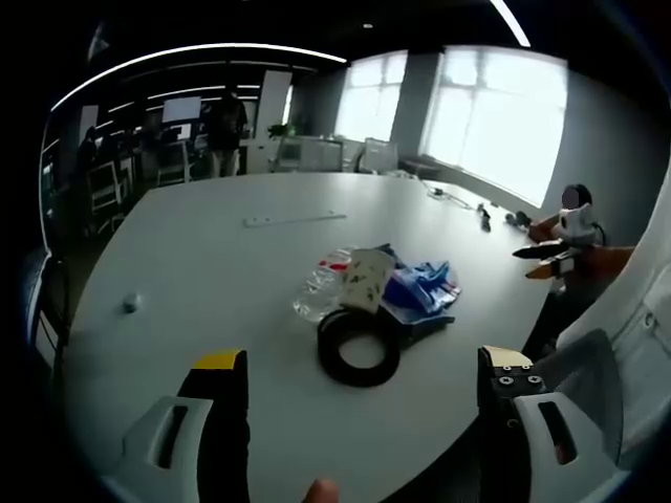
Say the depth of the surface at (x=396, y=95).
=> roughly 274 centimetres
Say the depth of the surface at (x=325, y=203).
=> roughly 72 centimetres
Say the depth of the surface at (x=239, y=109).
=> roughly 189 centimetres
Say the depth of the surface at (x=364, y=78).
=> roughly 312 centimetres
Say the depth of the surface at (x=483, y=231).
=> roughly 83 centimetres
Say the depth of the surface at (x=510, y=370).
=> roughly 7 centimetres
